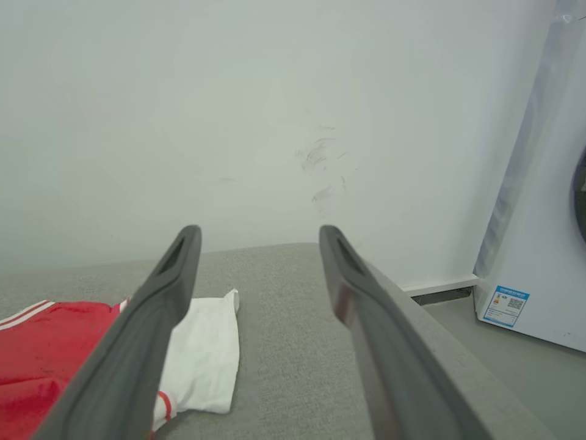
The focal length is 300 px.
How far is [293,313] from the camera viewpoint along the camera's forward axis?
33.3cm

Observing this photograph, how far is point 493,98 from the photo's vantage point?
2.415ft

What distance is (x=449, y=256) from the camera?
0.90m

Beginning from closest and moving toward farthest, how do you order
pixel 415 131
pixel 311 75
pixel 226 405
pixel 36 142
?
pixel 226 405
pixel 36 142
pixel 311 75
pixel 415 131

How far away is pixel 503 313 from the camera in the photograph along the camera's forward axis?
0.83 m

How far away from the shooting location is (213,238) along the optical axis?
0.62 m

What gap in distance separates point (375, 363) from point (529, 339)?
1.01 m

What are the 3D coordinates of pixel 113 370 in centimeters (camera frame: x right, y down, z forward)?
(-3.7, 3.1, 5.7)

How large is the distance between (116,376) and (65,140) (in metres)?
0.56

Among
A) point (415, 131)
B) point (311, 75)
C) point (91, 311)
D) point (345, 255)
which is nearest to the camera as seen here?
point (345, 255)

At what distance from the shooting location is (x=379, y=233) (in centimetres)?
77.4

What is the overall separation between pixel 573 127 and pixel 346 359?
0.71 meters

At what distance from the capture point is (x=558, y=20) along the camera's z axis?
68.5 cm

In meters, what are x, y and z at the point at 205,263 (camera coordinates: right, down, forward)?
(-0.126, 0.063, 0.418)

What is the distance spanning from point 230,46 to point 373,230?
520 millimetres

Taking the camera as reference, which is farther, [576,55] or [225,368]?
[576,55]

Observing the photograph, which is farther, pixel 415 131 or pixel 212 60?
pixel 415 131

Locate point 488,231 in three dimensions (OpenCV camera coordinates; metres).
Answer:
(0.552, 0.032, 0.904)

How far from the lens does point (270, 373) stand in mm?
257

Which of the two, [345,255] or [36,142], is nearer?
[345,255]

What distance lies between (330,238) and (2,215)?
644 mm

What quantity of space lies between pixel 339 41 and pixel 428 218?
490mm

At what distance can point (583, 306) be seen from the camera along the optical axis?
0.74 m
